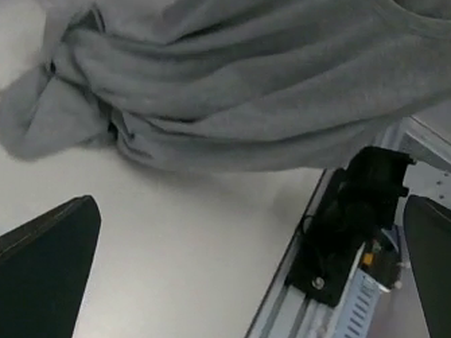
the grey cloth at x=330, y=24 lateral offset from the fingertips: Right 7cm.
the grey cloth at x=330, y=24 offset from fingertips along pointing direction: 31cm.
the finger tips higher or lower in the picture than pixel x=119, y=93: Lower.
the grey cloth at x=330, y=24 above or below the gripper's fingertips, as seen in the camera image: Above.
